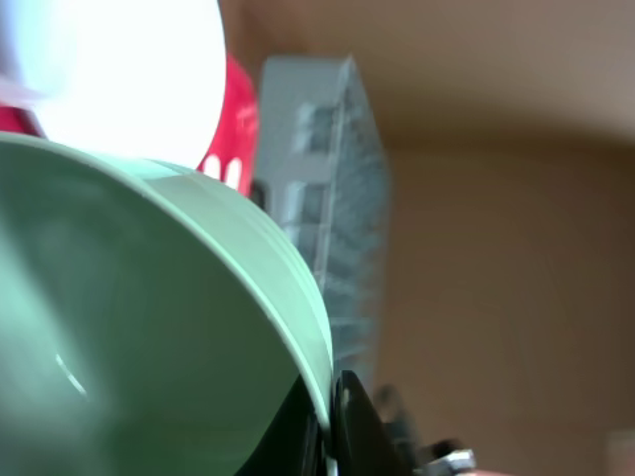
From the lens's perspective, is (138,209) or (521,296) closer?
(138,209)

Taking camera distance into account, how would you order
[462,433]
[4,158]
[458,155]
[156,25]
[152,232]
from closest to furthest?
1. [4,158]
2. [152,232]
3. [156,25]
4. [462,433]
5. [458,155]

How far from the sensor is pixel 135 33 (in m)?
0.28

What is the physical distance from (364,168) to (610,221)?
0.58 m

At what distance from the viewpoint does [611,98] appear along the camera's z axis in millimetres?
690

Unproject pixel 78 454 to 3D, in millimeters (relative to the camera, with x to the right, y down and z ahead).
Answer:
(-72, 65, 130)

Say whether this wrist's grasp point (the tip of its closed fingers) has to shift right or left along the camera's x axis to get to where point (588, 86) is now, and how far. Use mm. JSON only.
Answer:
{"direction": "right", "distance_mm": 434}

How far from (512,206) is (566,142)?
0.17 meters

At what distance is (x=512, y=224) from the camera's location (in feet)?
3.07

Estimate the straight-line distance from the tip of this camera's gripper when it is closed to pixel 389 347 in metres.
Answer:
0.91

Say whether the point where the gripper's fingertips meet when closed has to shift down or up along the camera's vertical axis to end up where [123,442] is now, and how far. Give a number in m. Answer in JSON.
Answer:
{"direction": "down", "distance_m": 0.030}

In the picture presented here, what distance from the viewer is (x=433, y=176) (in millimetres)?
1001

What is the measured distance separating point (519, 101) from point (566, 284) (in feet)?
1.35

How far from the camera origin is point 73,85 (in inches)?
9.80

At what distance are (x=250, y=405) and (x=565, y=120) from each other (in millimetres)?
852

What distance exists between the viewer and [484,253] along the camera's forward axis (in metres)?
0.94

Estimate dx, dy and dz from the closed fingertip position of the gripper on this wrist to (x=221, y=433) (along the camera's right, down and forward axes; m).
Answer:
(-0.033, 0.029, 0.043)

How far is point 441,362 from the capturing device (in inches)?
36.82

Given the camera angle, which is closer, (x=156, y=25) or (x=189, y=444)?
(x=189, y=444)

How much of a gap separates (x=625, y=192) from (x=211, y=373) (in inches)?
40.42

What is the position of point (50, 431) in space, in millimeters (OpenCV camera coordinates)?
(-79, 58, 129)

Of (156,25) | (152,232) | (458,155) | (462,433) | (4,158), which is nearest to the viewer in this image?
(4,158)

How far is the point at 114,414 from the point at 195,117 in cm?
26.6

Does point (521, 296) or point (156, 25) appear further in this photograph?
point (521, 296)

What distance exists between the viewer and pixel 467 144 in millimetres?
951

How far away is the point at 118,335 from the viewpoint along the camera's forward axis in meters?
0.14

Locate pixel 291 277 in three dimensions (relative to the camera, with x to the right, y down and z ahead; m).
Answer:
(-0.006, 0.009, 0.096)
